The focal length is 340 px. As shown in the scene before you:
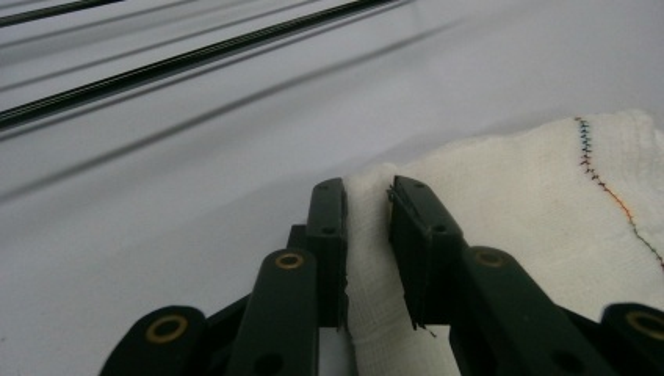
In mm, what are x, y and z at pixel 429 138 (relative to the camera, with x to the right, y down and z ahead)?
(40, -20, 139)

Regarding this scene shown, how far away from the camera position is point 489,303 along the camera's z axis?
55mm

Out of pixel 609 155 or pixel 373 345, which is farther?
pixel 609 155

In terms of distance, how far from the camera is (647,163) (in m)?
0.115

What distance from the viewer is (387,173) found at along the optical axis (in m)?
0.100

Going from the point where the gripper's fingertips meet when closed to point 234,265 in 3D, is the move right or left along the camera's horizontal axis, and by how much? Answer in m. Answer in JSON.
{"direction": "left", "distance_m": 0.040}

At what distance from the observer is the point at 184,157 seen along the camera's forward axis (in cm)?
11.5

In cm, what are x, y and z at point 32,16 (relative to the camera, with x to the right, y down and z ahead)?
(-11.1, -6.4, 12.6)

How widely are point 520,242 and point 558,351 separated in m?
0.059

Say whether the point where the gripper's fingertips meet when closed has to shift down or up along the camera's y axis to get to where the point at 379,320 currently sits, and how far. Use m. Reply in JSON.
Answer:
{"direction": "down", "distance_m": 0.025}

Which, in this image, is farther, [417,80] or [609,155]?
[417,80]

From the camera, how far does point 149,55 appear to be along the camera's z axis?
0.129 metres

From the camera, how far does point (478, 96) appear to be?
0.155m

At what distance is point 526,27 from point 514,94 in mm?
54

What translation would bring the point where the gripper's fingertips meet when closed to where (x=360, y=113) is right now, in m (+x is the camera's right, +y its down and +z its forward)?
(0.002, -0.038, 0.024)

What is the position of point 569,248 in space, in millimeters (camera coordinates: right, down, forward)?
(70, 18, 100)

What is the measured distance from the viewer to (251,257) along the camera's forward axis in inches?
4.18

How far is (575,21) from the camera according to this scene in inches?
7.75

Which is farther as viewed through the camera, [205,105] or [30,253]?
[205,105]

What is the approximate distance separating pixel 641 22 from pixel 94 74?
29.7 centimetres

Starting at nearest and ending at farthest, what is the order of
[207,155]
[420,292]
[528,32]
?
[420,292] → [207,155] → [528,32]

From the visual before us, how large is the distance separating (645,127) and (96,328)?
0.184 meters

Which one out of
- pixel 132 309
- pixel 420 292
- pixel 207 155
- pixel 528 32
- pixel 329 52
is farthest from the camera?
pixel 528 32

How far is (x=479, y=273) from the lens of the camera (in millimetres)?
62

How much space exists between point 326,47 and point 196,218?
9.2 centimetres

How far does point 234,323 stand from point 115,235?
0.061 m

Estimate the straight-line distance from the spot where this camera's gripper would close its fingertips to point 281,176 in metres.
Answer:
0.031
